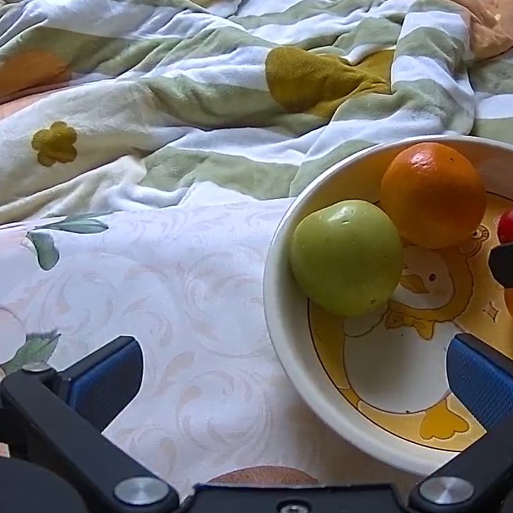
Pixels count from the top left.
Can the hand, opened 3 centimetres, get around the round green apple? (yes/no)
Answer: no
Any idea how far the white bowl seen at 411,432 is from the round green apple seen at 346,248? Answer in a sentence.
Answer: The direct distance between the white bowl seen at 411,432 and the round green apple seen at 346,248 works out to 9 centimetres.
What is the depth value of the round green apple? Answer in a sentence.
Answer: The depth of the round green apple is 23 centimetres.
